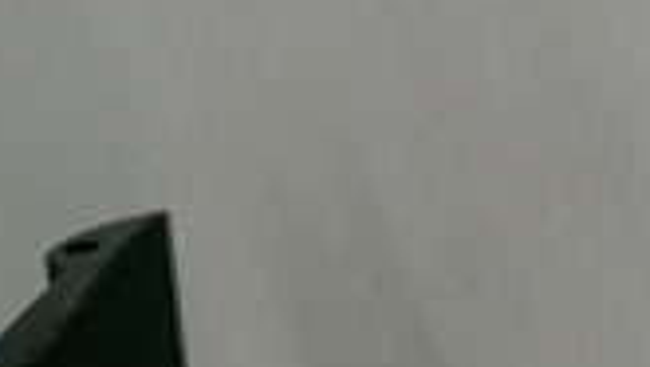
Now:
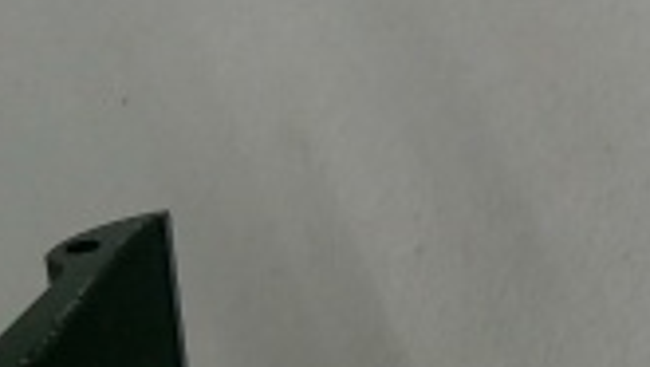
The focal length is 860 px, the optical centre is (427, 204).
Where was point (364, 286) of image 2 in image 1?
[331, 317]
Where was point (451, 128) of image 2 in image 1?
[409, 185]
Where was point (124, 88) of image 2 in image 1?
[133, 146]
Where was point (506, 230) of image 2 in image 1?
[453, 273]
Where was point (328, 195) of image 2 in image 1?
[303, 240]
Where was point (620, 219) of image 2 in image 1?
[551, 265]
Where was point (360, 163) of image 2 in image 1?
[331, 213]
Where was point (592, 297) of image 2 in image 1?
[525, 332]
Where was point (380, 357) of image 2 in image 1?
out of view
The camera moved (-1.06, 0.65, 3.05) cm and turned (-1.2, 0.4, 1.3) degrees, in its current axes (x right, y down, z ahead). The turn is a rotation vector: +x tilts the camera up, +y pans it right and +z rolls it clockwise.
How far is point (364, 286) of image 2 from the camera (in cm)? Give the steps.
Match in image 1: (331, 317)
Lens distortion: small
Corrected for the turn = (331, 317) rotated by (1.2, -0.4, -1.3) degrees = (328, 301)
Parallax in x = 328 - 364 = -36 px
Pixels from centre = 328 - 427 = -99 px
Depth = (focal length × move right - pixels from centre × move ahead) / parallax = (860 × (-1.06) - (-99) × 3.05) / (-36) = (-911.6 - (-301.95)) / (-36) = -609.65 / (-36) = 16.9 cm
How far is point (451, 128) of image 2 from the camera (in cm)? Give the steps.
Match in image 1: (409, 185)
Lens distortion: small
Corrected for the turn = (409, 185) rotated by (1.2, -0.4, -1.3) degrees = (402, 167)
Parallax in x = 402 - 451 = -49 px
Pixels from centre = 402 - 427 = -25 px
Depth = (focal length × move right - pixels from centre × move ahead) / parallax = (860 × (-1.06) - (-25) × 3.05) / (-49) = (-911.6 - (-76.25)) / (-49) = -835.35 / (-49) = 17.0 cm
